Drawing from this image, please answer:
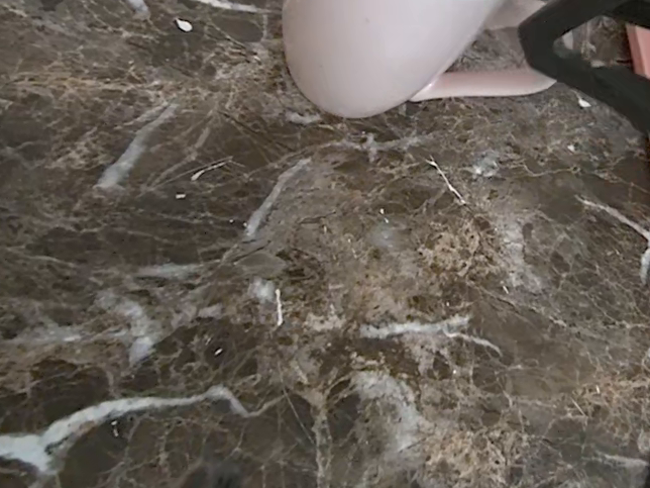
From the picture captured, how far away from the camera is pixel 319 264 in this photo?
0.898 feet

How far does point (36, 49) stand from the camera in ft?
0.888

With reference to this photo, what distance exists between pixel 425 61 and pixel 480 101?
3.92 inches

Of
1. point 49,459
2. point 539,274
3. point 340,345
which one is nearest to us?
point 49,459

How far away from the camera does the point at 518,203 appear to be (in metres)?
0.310

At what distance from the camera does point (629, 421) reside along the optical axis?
0.289m

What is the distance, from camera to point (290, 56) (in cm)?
27.9

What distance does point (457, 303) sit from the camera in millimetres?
284

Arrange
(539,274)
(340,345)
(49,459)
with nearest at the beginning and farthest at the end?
(49,459)
(340,345)
(539,274)

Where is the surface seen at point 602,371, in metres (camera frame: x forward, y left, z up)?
(0.293, -0.122, -0.051)

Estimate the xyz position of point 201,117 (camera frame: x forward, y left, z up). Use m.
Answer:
(0.280, 0.047, 0.049)

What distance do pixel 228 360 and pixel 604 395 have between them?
0.158 metres

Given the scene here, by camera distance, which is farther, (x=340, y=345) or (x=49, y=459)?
(x=340, y=345)

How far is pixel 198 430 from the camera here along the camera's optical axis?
24.5 centimetres

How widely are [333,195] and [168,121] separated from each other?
0.230 ft

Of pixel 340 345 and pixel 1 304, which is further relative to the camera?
pixel 340 345

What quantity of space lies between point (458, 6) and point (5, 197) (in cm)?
16.4

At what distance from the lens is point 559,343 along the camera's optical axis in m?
0.292

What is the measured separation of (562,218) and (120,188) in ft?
0.635

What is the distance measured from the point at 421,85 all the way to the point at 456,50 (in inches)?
0.93

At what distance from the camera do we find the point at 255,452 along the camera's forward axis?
9.72 inches

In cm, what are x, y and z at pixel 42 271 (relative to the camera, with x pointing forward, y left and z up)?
(24.7, 8.9, -0.5)
